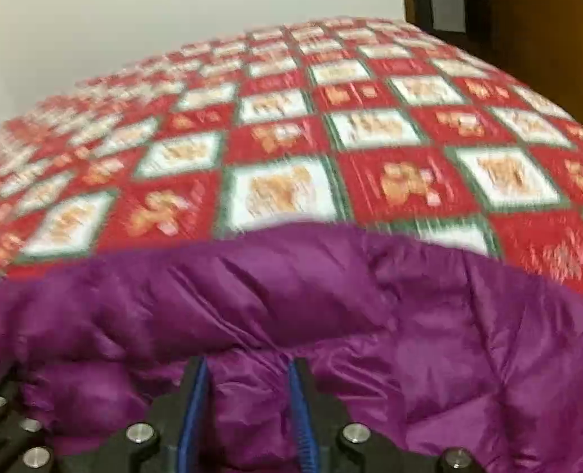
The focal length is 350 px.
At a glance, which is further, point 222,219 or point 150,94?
point 150,94

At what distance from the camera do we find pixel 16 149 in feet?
1.803

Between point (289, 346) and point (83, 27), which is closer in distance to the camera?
point (289, 346)

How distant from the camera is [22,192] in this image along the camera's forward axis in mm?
367

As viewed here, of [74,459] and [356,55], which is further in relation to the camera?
[356,55]

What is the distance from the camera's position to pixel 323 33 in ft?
2.348

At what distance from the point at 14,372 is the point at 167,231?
15.2cm

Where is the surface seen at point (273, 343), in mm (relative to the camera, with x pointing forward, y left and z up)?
(132, 7, -42)

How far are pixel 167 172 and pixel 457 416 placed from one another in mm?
301

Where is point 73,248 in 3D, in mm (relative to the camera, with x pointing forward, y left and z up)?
(248, 181, -5)

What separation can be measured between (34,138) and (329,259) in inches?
29.08

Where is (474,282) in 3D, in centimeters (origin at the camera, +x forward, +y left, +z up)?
(15.2, -9.0, -1.9)

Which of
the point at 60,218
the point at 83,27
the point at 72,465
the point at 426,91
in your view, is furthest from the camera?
the point at 83,27

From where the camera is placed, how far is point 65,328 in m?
0.122

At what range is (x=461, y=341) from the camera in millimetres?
133

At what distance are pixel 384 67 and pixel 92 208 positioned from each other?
0.435 m

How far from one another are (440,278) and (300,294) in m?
0.070

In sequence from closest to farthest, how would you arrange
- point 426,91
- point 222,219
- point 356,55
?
point 222,219, point 426,91, point 356,55

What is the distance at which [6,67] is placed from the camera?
131.6 centimetres

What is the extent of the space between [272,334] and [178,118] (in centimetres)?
37.3

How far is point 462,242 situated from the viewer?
202 millimetres

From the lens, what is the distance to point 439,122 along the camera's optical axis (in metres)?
0.322

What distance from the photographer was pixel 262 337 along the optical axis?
0.430 feet
